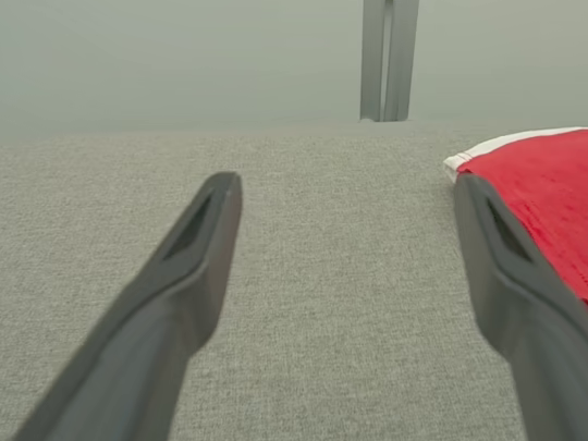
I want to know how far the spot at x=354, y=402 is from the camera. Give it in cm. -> About 24.7 centimetres.
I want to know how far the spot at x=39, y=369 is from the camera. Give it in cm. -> About 27.0 centimetres.
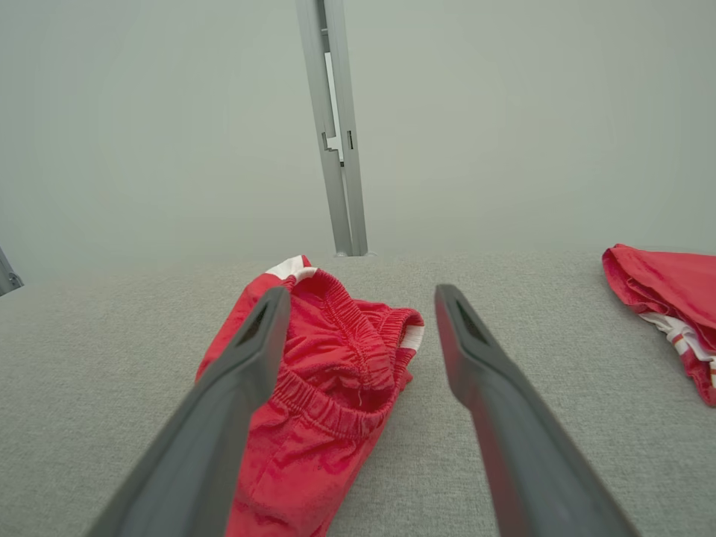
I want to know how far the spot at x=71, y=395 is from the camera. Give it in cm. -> About 30.8 centimetres.
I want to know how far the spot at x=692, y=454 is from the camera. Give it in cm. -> About 21.2 centimetres.
